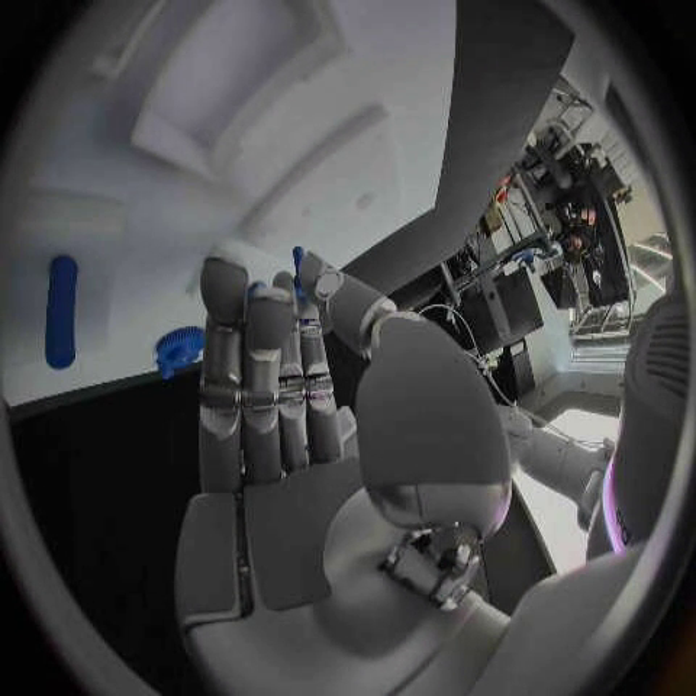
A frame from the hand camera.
Can you tell how far the spot at pixel x=476, y=313 is from the camera? Round it. Spell it out.
Answer: Forty inches
Need depth of the spot at pixel x=428, y=161 from the camera. Round it. Spell it out.
Answer: Five inches
the depth at the spot at pixel x=284, y=174? Round it. Spell it out.
Answer: Four inches
Of the spot at pixel x=405, y=135 and the spot at pixel x=280, y=231, which is a longer way from the camera?
Answer: The spot at pixel x=280, y=231
